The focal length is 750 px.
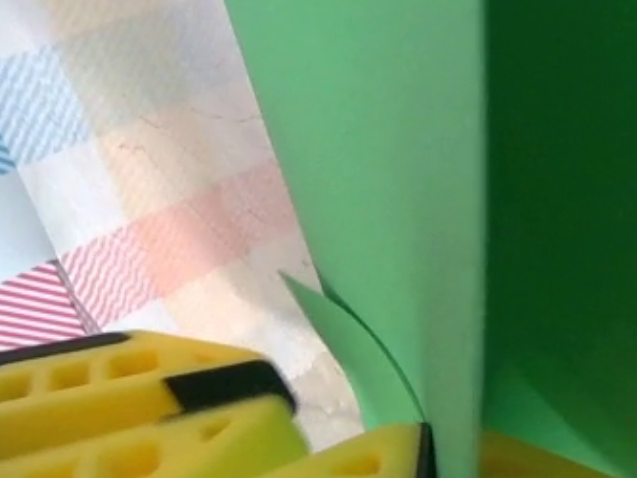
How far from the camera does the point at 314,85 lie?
4.31 inches

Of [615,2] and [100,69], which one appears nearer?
[615,2]

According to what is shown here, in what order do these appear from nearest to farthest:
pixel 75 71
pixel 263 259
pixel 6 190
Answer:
pixel 263 259
pixel 75 71
pixel 6 190

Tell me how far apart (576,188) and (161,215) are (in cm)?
19.4

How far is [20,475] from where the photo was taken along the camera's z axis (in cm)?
12.9

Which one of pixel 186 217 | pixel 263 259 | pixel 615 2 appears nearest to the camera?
pixel 615 2

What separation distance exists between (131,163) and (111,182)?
0.042 metres

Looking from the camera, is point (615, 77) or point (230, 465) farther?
point (230, 465)

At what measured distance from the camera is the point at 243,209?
0.573 feet

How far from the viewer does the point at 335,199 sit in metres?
0.123

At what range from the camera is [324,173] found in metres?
0.122

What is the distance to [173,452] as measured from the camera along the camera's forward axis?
130mm

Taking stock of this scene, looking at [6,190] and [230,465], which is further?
[6,190]

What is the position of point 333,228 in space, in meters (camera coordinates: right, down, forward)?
(0.003, -0.002, 0.131)

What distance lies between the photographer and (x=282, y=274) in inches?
6.81

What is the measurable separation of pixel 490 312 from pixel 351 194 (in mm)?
34

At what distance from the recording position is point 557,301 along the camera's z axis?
7.9cm

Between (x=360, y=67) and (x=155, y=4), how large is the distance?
0.085 meters

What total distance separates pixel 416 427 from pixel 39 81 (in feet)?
0.929

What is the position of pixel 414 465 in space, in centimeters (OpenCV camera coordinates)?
(1.0, 2.3, 7.9)

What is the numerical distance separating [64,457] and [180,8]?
0.084m

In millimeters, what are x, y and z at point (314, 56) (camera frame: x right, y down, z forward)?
(0, -26, 105)

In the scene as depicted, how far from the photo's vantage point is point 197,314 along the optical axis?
272 mm
